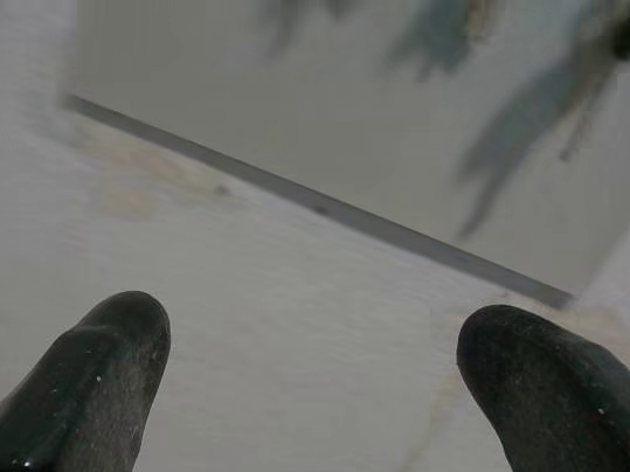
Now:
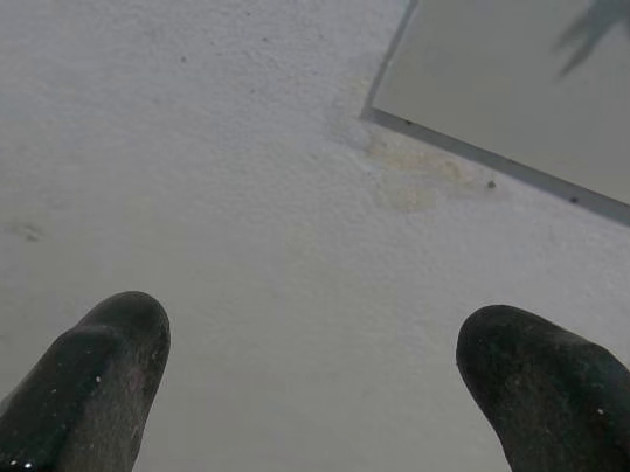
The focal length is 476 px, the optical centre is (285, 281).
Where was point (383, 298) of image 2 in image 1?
hidden
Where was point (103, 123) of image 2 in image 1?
out of view
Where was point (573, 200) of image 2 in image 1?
[320, 210]
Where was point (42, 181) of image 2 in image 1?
out of view
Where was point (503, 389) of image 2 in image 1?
on the gripper
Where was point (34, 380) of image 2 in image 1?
on the gripper
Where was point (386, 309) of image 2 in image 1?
hidden
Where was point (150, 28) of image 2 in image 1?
out of view
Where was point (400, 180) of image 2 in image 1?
[119, 182]
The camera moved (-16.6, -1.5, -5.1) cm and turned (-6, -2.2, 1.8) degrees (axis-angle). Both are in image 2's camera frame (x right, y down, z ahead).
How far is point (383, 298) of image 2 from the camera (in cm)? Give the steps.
Same point in image 1: hidden, so can't triangulate
Estimated depth: about 36.9 cm
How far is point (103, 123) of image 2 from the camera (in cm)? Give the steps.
Same point in image 1: out of view, so can't triangulate
Estimated depth: about 31.8 cm
